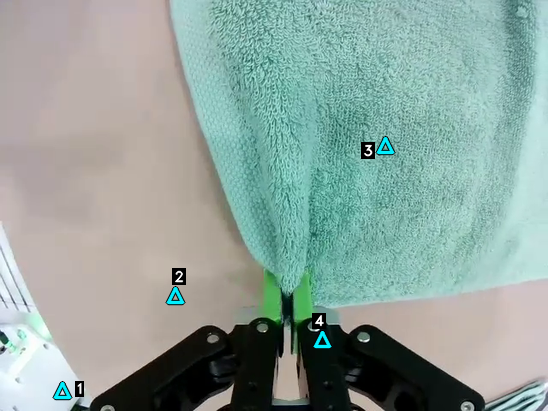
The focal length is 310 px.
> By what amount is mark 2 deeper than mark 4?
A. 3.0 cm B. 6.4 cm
B.
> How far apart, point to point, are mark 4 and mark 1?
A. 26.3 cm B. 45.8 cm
B.
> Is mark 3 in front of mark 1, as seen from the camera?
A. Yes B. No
A.
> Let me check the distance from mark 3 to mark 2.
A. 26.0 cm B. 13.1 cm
B.
